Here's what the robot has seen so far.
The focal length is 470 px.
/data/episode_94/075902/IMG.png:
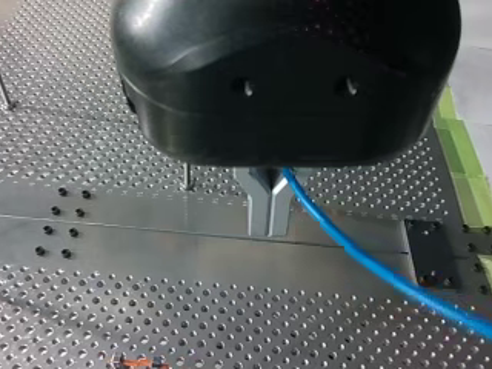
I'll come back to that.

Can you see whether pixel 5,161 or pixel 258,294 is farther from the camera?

pixel 5,161

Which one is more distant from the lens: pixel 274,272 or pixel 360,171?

pixel 360,171

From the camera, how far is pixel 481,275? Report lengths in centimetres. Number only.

58.7

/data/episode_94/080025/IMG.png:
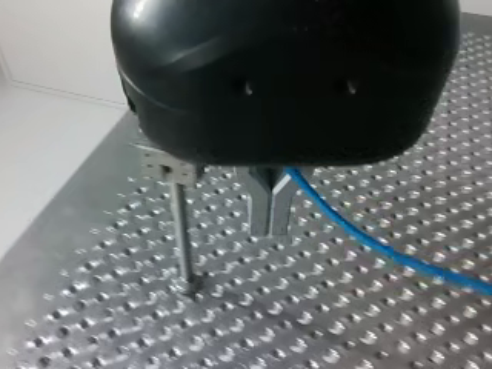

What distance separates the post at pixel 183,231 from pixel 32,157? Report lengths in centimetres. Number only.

134.2

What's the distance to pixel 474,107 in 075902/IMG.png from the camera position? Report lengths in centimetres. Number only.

80.5

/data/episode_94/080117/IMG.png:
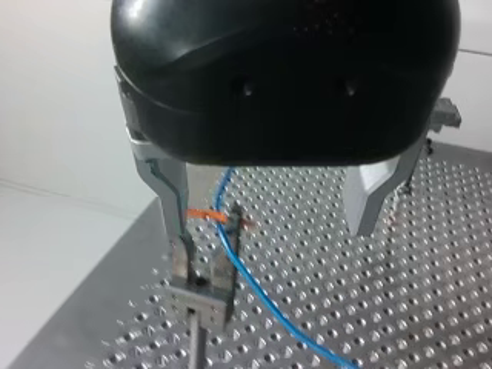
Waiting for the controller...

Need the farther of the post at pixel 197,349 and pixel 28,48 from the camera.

pixel 28,48

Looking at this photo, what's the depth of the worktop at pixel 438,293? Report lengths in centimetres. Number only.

41.1

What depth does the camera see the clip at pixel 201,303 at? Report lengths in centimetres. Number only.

21.0

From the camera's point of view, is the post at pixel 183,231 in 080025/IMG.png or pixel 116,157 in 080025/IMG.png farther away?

pixel 116,157 in 080025/IMG.png

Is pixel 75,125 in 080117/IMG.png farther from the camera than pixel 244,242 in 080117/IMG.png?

Yes.

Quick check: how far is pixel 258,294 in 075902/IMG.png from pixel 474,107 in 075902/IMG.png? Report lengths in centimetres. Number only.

52.3

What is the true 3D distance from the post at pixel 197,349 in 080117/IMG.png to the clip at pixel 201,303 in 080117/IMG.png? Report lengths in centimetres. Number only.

4.0

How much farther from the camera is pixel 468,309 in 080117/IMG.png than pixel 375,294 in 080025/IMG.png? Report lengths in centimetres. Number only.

7.9

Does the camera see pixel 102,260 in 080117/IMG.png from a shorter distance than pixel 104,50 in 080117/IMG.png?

Yes.

